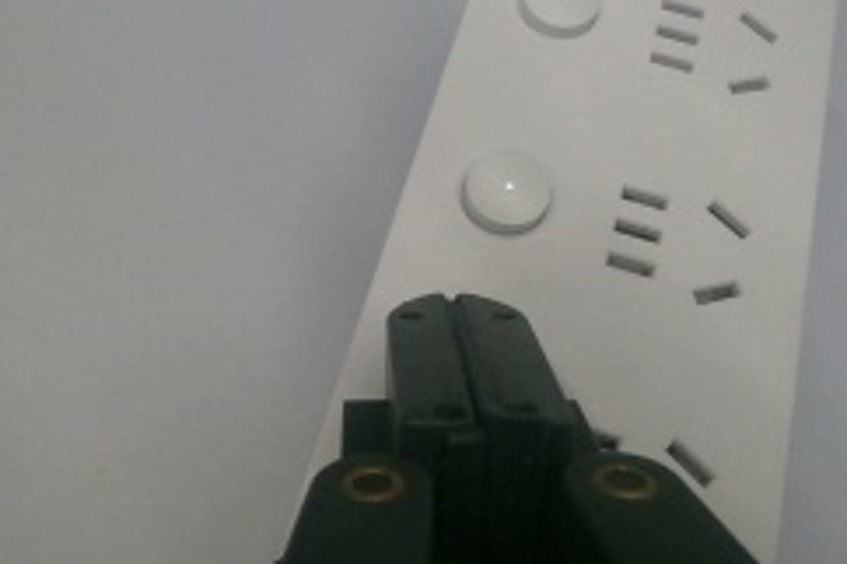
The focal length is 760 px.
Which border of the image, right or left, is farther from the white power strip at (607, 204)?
left
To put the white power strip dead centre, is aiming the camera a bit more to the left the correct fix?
no
